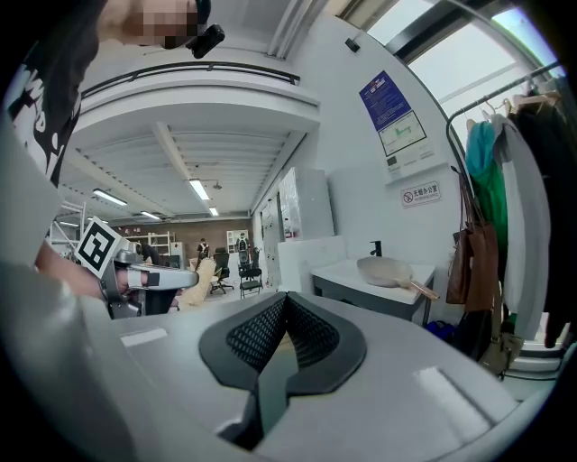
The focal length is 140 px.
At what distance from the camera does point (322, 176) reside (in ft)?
4.29

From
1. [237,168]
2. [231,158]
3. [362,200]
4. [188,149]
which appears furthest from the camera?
[237,168]

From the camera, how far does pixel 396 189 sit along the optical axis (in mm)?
756

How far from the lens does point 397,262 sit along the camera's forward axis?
2.153 ft

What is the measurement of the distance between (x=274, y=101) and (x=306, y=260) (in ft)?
5.51

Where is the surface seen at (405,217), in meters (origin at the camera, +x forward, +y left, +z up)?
(0.719, -0.737, 0.055)

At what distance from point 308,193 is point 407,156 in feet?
2.69

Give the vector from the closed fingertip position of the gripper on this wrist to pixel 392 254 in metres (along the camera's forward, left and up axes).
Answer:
(0.701, -0.721, -0.150)

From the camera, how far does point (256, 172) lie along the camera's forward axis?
3042 millimetres

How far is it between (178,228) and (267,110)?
5.24 meters

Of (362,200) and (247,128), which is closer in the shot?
(362,200)

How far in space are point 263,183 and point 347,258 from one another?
3062 millimetres

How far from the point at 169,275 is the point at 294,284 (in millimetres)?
1067

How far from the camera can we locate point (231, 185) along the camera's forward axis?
345.7cm

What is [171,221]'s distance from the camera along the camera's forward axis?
4.24 m

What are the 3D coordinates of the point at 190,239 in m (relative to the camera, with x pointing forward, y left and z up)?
(4.418, 3.675, -0.516)

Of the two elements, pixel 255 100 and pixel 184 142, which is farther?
pixel 184 142

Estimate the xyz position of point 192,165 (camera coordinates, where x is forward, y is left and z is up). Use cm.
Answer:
(228.5, 195.8, 121.2)

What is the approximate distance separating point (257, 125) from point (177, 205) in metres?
4.12

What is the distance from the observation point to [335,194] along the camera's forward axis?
1.31 m

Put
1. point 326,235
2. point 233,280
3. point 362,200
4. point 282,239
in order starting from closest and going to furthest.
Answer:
point 362,200
point 326,235
point 282,239
point 233,280

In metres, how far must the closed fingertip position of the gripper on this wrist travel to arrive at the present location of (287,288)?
1.29

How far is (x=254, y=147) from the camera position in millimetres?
2156

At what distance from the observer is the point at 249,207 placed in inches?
186.72

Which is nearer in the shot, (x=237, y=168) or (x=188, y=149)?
(x=188, y=149)

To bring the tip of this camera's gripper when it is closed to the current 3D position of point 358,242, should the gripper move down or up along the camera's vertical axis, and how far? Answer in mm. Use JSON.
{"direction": "down", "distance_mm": 88}

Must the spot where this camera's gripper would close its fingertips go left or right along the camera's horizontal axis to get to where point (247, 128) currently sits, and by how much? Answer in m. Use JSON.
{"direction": "left", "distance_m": 0.607}
